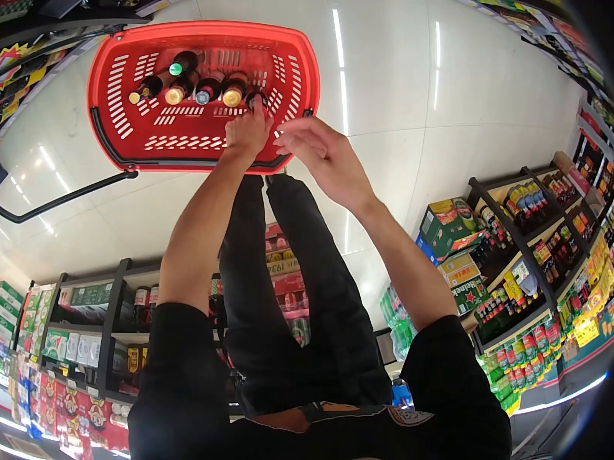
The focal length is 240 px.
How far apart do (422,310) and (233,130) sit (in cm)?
45.7

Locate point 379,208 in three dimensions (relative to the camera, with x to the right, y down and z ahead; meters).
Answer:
(0.092, -0.027, 0.289)

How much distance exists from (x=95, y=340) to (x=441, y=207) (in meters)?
1.982

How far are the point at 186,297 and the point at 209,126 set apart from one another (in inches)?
18.92

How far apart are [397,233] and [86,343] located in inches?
53.27

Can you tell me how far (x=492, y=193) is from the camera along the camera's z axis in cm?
103.6

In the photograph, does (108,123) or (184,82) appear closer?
(108,123)

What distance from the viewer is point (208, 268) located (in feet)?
0.927

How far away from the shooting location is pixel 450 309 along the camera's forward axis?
0.951ft

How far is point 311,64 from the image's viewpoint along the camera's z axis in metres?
0.352

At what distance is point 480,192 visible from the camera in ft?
3.632

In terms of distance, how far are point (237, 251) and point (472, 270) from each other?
4.312ft

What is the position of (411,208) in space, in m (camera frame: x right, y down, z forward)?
(0.586, -0.117, 1.225)

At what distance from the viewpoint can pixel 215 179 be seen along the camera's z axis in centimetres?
33.8

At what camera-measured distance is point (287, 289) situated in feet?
2.884

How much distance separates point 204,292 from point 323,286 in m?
0.330

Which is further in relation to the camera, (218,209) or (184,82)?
(184,82)

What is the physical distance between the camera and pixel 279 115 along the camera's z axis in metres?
0.540

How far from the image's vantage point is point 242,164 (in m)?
0.379

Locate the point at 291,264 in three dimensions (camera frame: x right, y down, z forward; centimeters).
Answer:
(-6.3, 14.0, 95.3)
